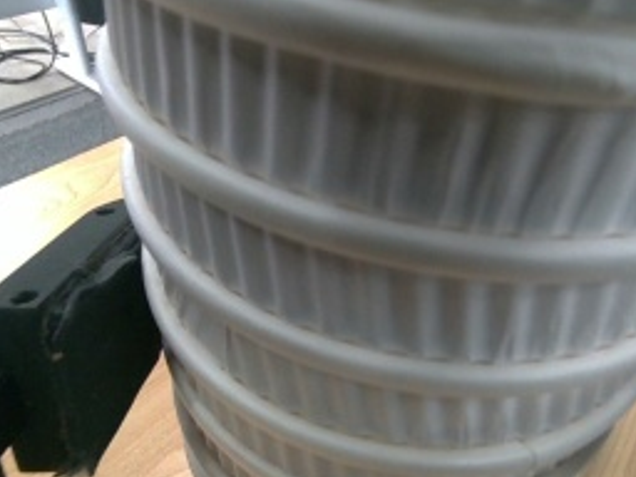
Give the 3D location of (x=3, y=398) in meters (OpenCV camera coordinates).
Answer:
(-0.038, 0.020, 0.069)

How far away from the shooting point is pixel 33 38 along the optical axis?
6.867ft

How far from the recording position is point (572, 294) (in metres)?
0.041

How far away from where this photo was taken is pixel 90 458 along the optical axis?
2.97 inches

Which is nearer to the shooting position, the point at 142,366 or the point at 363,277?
the point at 363,277

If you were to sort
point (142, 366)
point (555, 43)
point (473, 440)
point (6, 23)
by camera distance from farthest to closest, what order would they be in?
point (6, 23) > point (142, 366) > point (473, 440) > point (555, 43)

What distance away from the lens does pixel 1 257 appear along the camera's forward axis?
0.370 m

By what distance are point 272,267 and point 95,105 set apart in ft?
6.234

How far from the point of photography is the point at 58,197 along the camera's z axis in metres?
0.421

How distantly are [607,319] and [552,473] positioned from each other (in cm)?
2.8

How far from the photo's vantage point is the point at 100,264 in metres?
0.077

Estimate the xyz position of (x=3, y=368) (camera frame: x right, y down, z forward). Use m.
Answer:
(-0.039, 0.016, 0.070)

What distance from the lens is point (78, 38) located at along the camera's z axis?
178.2cm

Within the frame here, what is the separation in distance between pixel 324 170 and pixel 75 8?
1.968m

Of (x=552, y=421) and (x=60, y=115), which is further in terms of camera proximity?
(x=60, y=115)

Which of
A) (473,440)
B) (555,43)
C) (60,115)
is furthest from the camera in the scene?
(60,115)

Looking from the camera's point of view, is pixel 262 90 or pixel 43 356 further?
pixel 43 356

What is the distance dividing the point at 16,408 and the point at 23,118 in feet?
6.079

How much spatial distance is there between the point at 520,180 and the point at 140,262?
0.059 m

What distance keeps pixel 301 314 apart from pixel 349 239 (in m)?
0.010

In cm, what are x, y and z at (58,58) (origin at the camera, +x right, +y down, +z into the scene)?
(-91.0, -63.6, 195.6)

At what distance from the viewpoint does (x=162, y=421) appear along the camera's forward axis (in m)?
0.285

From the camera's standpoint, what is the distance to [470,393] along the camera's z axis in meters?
0.046
